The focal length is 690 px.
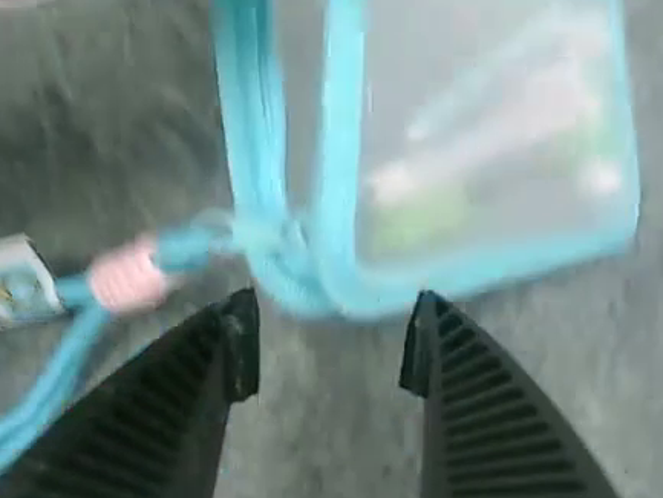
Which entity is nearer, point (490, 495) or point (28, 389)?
point (490, 495)

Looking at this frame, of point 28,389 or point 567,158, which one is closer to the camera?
point 28,389

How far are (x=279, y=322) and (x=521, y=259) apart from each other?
0.10m

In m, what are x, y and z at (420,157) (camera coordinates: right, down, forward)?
(0.034, -0.035, 0.261)

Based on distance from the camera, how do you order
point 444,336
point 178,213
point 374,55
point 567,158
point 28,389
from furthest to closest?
point 567,158, point 374,55, point 178,213, point 28,389, point 444,336

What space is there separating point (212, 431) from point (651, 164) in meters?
0.28

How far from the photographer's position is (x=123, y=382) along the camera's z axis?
3.98 inches

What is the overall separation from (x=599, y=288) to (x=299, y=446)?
15.0cm

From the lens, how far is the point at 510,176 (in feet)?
0.92

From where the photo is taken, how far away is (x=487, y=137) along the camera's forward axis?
278mm

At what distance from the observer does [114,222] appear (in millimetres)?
227

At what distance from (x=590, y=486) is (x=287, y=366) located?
16.6 centimetres

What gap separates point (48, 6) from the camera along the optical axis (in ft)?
0.74

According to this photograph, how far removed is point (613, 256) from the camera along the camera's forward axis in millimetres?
310

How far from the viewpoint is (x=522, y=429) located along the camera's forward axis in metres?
0.10

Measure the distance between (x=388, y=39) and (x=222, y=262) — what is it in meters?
0.11

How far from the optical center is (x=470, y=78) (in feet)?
0.92

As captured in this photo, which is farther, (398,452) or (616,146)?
(616,146)

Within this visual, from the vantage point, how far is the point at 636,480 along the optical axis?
30.4cm

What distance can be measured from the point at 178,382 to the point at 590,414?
23.8 cm

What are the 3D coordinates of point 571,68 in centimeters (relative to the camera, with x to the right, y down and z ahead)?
(10.6, -8.0, 30.2)

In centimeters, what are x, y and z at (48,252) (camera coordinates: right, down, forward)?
(-9.0, 0.1, 21.9)

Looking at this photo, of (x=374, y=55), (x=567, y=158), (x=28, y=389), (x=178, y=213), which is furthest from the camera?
(x=567, y=158)
